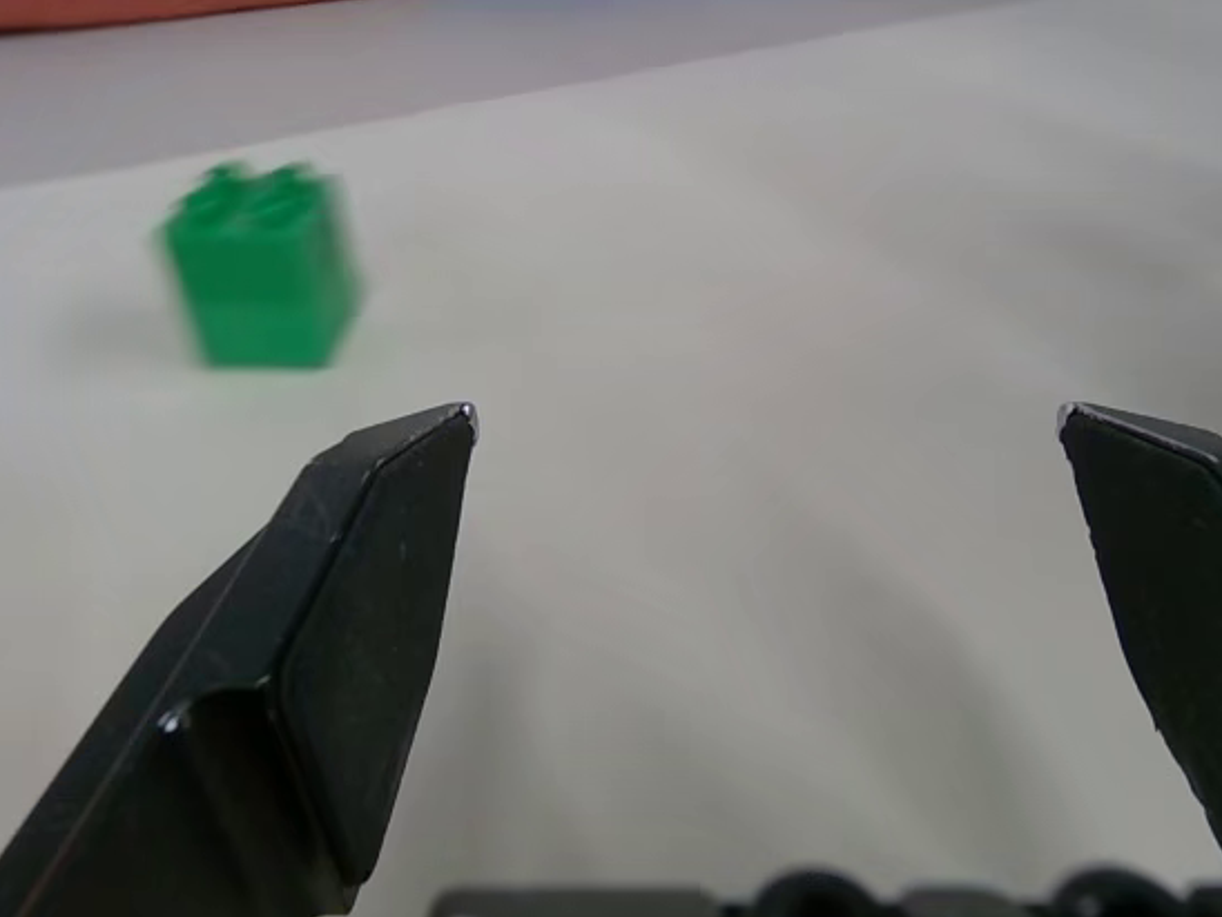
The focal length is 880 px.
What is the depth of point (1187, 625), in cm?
7.9
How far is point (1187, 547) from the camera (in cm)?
8.0
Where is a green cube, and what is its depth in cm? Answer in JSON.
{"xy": [257, 244], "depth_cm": 19.7}
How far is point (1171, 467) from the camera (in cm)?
8.2
